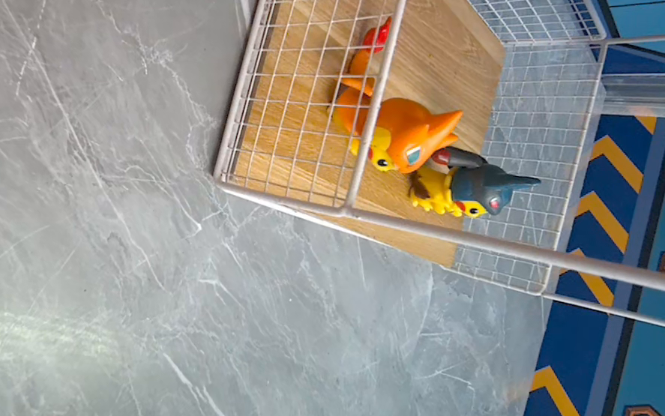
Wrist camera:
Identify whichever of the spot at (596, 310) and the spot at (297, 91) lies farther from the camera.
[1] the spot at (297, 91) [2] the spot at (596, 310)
2
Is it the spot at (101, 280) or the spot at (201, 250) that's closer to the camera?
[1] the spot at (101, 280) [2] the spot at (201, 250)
1
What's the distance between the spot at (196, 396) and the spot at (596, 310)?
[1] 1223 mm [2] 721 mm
2
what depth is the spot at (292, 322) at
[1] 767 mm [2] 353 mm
2
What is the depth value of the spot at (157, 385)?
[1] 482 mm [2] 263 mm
2
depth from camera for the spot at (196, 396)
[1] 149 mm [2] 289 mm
2
